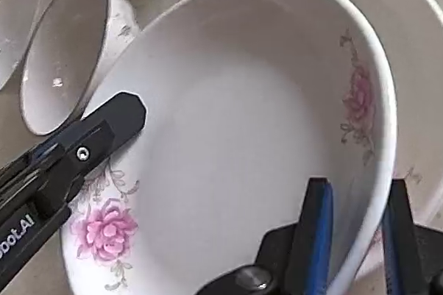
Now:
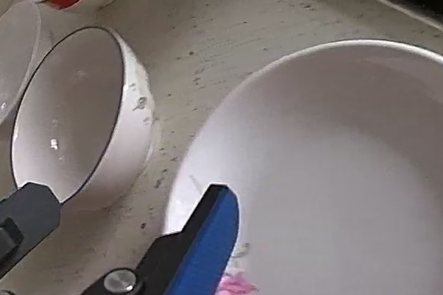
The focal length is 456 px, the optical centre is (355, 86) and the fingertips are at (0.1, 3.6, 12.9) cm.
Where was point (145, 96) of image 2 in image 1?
[130, 25]
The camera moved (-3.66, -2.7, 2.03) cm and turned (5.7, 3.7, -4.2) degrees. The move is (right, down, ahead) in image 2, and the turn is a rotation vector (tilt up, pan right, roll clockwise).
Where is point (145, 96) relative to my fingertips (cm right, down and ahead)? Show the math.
In image 1: (130, 25)
Lens distortion: too large to triangulate
Depth by eye ≈ 20.9 cm
Right of the camera ≈ -10.4 cm
Down from the camera ≈ 0.5 cm
Offset = (right, down, depth) - fingertips = (-10.4, 0.5, 20.9) - (0.1, 3.6, 12.9) = (-10.5, -3.1, 8.0) cm
Would closing now pinch that exact spot? no
